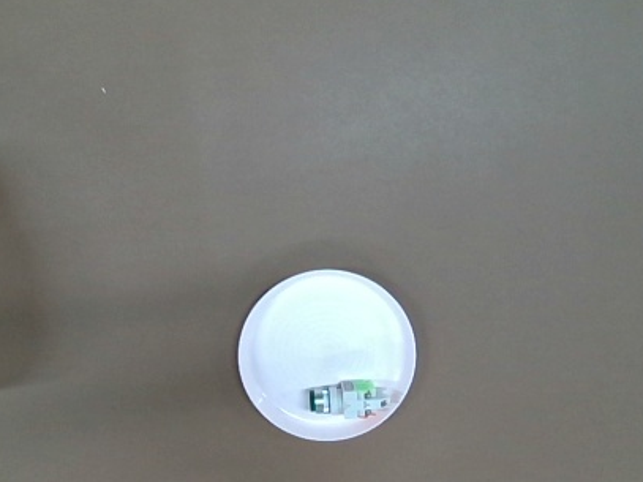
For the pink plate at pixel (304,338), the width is 0.19 m.
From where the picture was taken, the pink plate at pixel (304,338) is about 0.65 m away.
